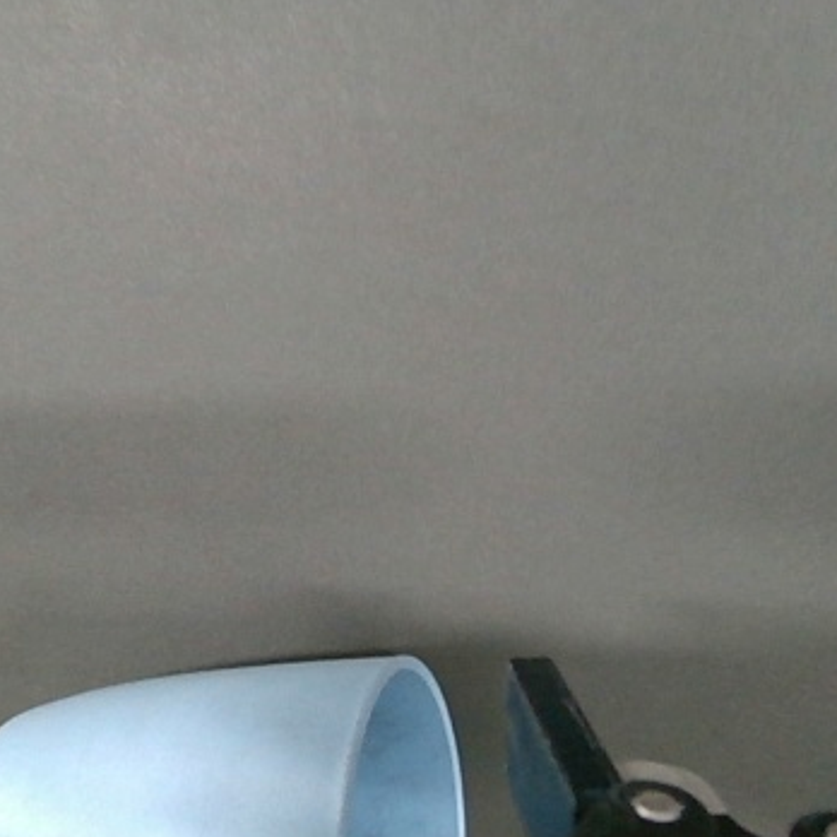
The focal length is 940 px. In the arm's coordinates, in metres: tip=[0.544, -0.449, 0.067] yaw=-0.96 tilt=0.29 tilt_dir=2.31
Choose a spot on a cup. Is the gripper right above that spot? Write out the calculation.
Cup: pixel (253, 799)
Going straight down, the gripper lands at: (348, 583)
Error right in the image ~ -0.003 m
Error up in the image ~ -0.022 m
Image right, in the arm's axes = (cos(yaw), sin(yaw)) = (cos(-0.96), sin(-0.96)) = (0.574, -0.819)
Image up, in the arm's axes = (-sin(yaw), cos(yaw)) = (0.819, 0.574)
Move = error right * image right + error up * image up = -0.003 * (0.574, -0.819) + (-0.022) * (0.819, 0.574) = (-0.020, -0.010) m
New position = tip + move = (0.544, -0.449) + (-0.020, -0.010) = (0.524, -0.459) m
Distance to move = sqrt((-0.020)**2 + (-0.010)**2) = 0.022 m
Lined up (within 0.02 m)? 0.022 >= 0.02, so no
